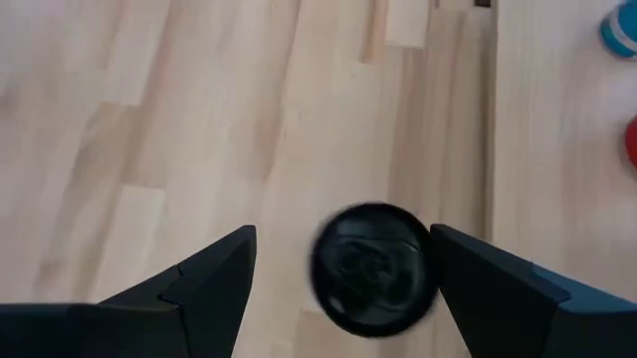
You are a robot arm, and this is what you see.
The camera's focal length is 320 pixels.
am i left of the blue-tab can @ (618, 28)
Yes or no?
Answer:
yes
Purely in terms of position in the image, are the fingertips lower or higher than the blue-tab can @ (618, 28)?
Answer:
lower
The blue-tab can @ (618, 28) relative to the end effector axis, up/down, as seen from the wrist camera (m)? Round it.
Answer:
0.08 m up
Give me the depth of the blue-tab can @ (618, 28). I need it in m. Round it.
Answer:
~0.26 m
